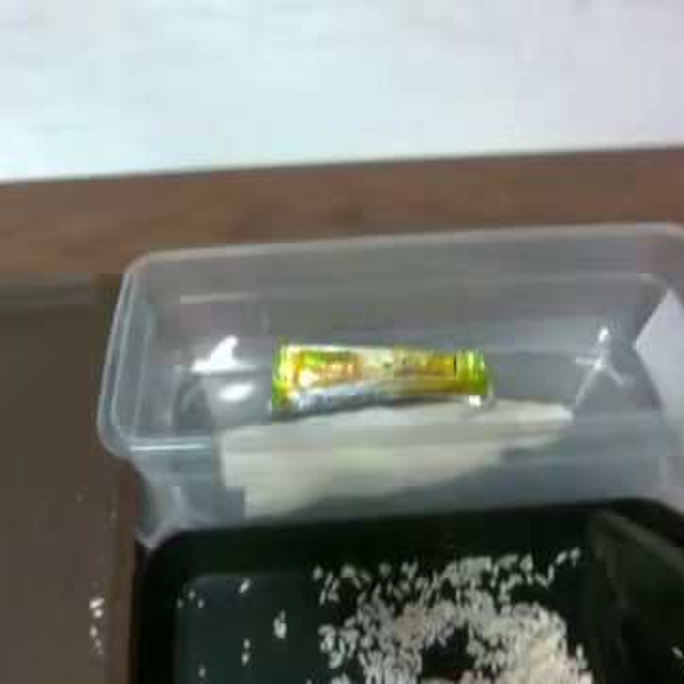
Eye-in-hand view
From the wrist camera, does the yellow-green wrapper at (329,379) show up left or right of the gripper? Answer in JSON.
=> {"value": "right"}
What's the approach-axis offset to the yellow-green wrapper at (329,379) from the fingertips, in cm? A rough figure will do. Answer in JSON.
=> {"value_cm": 26}
